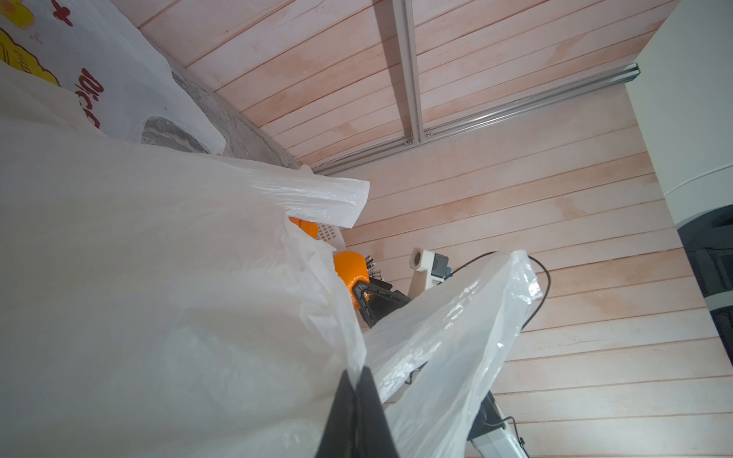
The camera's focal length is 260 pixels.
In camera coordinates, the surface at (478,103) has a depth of 72.4 centimetres.
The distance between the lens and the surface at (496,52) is 57.1 centimetres.
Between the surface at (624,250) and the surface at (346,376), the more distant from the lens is the surface at (624,250).
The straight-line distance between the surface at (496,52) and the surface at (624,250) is 56.7 centimetres.
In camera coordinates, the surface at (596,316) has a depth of 65.6 centimetres.
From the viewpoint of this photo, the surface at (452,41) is 52.4 centimetres away.
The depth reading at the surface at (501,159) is 75.4 centimetres.
